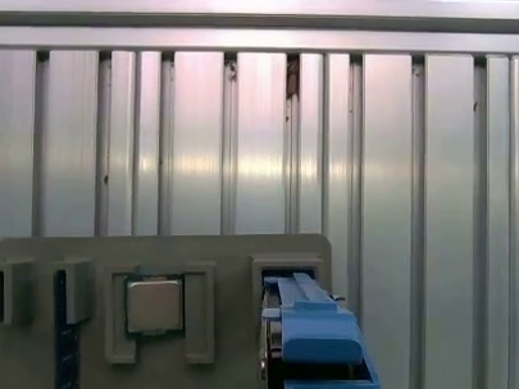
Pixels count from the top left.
Width-wise, the small processor chip seen at (155,306) comes in at 3 centimetres.
Relative to the camera, the stand seen at (32,260) sits at a depth of 31 centimetres.
